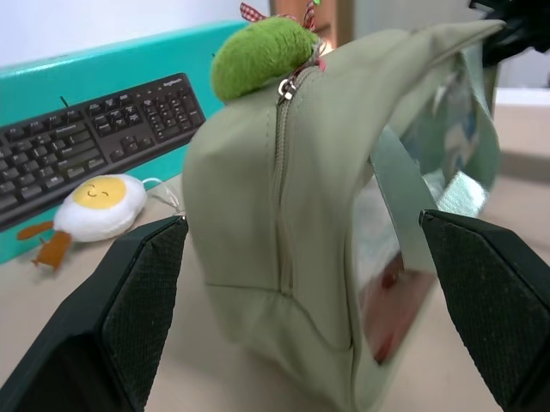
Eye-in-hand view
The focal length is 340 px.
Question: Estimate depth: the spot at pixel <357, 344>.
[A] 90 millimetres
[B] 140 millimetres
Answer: B

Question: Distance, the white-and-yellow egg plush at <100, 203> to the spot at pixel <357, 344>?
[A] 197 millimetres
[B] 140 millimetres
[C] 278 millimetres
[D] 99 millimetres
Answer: C

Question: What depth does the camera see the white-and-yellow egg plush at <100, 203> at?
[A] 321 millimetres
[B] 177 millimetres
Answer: A

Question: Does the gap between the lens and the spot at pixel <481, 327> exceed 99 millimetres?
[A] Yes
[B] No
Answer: B

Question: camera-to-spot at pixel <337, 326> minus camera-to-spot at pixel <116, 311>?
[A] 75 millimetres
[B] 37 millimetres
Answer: A

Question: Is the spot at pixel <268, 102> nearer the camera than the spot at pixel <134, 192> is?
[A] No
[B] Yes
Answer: B

